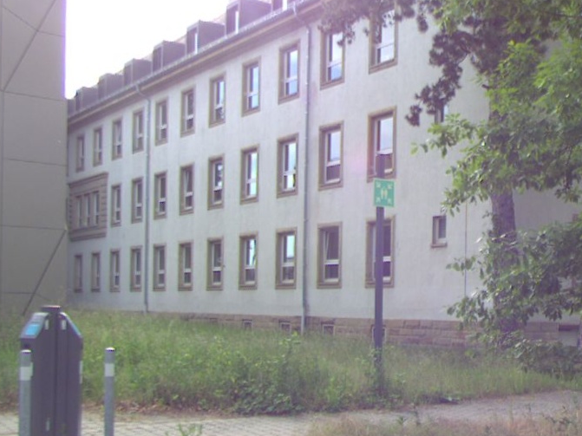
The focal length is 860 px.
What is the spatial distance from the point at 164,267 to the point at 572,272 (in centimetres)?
3556

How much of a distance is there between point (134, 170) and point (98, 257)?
6.52m

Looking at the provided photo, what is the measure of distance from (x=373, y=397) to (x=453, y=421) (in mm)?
2493

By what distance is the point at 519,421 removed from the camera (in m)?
9.87

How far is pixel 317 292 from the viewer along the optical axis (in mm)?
31129

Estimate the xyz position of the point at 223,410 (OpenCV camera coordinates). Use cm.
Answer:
(-85, 236, 1098)

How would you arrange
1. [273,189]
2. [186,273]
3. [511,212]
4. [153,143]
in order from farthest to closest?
1. [153,143]
2. [186,273]
3. [273,189]
4. [511,212]

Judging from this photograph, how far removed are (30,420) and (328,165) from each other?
2525 cm

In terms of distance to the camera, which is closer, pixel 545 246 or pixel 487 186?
pixel 545 246

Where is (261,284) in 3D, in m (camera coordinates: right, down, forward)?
(-1.10, 2.56, 34.56)

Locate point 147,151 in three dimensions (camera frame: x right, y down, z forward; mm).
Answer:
(-7006, -3132, 44838)

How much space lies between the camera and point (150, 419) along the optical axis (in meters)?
10.4

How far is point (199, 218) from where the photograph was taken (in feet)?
130

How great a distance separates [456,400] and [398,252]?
1484 centimetres

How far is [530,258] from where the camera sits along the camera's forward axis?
290 inches

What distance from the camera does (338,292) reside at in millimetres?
29951

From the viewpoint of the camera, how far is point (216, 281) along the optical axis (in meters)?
38.1

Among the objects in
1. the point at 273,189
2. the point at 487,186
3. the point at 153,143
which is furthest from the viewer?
the point at 153,143

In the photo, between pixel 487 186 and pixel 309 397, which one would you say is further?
pixel 309 397

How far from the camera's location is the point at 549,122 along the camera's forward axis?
8110 mm

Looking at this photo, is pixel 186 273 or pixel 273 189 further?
pixel 186 273

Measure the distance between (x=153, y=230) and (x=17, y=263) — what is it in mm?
26915

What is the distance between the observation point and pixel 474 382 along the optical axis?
43.4ft
